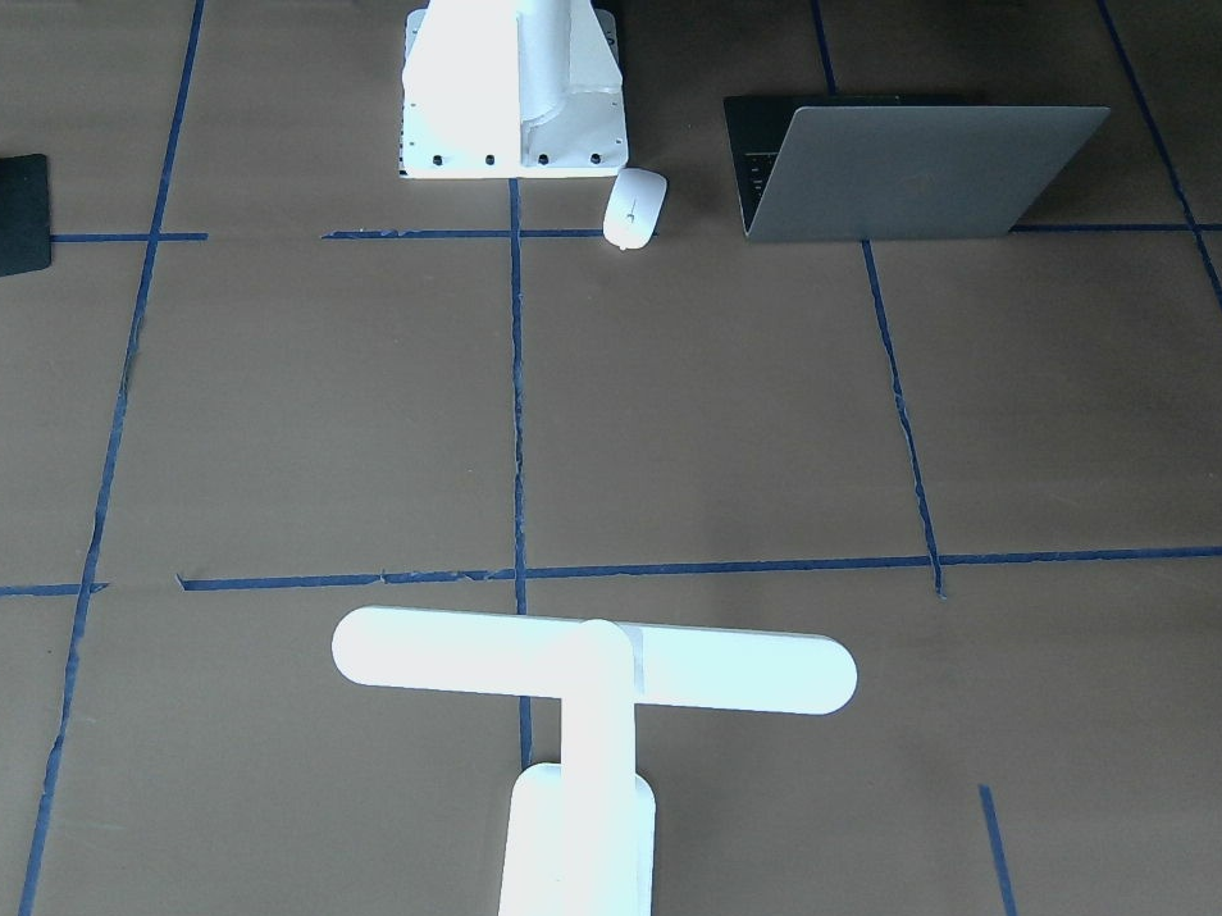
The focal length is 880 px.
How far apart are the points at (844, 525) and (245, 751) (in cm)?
59.1
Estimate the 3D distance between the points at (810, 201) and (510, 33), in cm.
35.8
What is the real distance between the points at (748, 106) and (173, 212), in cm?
68.5
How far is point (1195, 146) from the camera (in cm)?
109.8
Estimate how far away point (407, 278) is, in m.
0.967
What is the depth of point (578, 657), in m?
0.462
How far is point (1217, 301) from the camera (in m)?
1.006
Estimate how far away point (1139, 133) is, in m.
1.106
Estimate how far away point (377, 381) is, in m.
0.916
